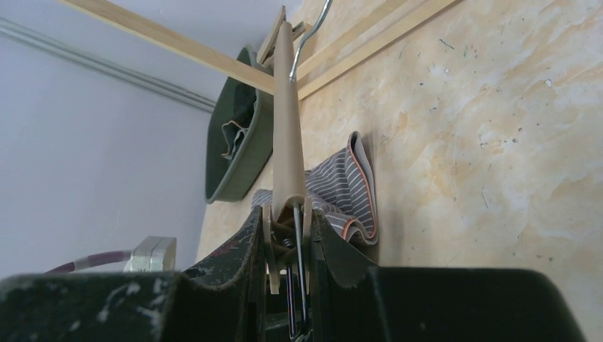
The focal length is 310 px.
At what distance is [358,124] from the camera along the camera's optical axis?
0.351m

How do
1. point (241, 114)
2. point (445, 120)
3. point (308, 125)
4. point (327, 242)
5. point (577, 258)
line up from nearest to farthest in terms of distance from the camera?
point (327, 242)
point (577, 258)
point (445, 120)
point (308, 125)
point (241, 114)

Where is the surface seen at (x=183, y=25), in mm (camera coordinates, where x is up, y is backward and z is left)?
(358, -740, 288)

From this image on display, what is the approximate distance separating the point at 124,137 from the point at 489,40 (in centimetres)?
87.1

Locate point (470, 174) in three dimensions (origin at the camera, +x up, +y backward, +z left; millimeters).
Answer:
(-1, -220, -121)

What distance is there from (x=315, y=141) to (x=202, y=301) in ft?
1.280

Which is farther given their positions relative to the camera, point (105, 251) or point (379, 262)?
point (105, 251)

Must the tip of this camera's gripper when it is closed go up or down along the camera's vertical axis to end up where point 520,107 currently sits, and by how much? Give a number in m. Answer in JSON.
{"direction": "up", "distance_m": 0.064}

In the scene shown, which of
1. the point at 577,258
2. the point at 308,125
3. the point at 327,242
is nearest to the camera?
the point at 327,242

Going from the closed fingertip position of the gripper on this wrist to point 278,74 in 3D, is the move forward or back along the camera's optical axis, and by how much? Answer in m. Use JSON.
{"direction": "forward", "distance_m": 0.060}

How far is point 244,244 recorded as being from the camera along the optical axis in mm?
96

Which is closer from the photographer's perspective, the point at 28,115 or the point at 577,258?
the point at 577,258

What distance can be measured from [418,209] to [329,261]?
18.6 centimetres

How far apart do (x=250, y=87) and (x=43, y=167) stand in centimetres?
52.5

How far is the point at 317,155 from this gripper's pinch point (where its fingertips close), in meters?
0.267

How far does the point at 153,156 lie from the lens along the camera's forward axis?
0.863 metres

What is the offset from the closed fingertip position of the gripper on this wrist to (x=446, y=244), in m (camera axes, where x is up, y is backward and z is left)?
(-0.031, -0.070, -0.108)

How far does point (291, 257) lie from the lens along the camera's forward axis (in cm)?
12.7

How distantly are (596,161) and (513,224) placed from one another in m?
0.053

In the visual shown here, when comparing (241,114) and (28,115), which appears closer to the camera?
(241,114)

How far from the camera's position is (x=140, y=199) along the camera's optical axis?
31.91 inches

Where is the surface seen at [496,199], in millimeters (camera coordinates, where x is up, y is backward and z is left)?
(-17, -199, -127)

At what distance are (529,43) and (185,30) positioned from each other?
0.751 metres

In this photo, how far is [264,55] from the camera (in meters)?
0.700

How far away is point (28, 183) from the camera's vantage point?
2.273ft

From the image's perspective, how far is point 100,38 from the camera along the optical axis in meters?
0.800

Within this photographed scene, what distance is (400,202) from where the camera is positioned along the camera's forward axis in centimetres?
26.8
